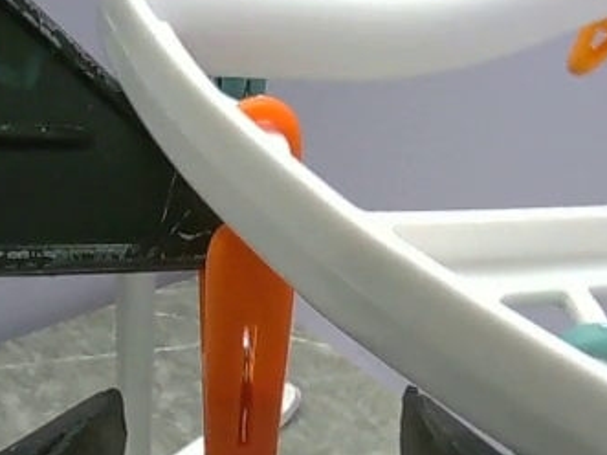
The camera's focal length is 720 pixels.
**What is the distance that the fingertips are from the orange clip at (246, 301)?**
Close to 3 cm.

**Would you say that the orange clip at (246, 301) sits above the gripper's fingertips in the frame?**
Yes.

